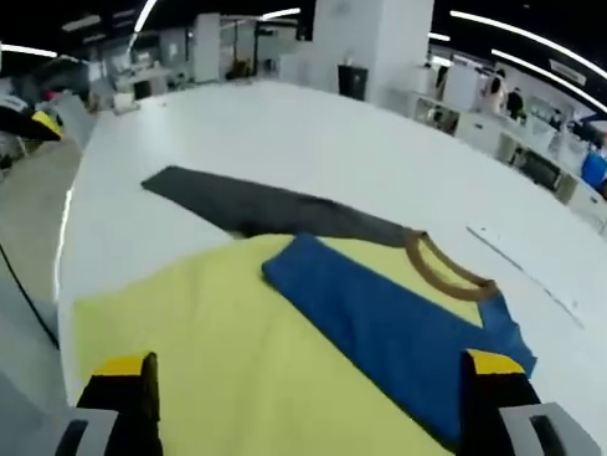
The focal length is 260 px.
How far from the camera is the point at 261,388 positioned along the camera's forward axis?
0.18 metres

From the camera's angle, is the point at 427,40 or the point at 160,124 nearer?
the point at 160,124

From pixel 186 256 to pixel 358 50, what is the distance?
2.92 m

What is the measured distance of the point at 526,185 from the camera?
0.61 metres

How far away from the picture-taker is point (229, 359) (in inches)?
7.65

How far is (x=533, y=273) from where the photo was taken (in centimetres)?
29.8

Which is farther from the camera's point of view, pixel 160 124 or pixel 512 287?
pixel 160 124

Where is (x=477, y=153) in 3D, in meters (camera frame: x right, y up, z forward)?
(0.614, 0.273, 0.762)

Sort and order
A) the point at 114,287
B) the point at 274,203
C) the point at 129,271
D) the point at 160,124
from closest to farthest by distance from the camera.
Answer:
the point at 114,287
the point at 129,271
the point at 274,203
the point at 160,124

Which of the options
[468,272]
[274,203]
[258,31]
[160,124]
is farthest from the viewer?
[258,31]

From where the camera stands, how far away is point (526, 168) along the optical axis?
2103 mm

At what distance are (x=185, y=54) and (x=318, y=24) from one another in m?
4.62

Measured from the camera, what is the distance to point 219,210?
1.188ft

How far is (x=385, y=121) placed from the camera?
0.90 m

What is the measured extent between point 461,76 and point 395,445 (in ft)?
8.31

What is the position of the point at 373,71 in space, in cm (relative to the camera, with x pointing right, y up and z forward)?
(71.1, 163.8, 232.6)

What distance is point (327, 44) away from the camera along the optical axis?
8.486 feet

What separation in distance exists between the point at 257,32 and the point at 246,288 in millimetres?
8074

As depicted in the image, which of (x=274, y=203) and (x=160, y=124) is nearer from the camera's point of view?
(x=274, y=203)

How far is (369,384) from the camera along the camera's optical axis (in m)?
0.18

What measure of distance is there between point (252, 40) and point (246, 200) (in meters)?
7.85

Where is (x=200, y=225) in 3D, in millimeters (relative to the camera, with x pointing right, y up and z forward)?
(-138, 4, 335)

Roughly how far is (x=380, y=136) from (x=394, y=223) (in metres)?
0.45
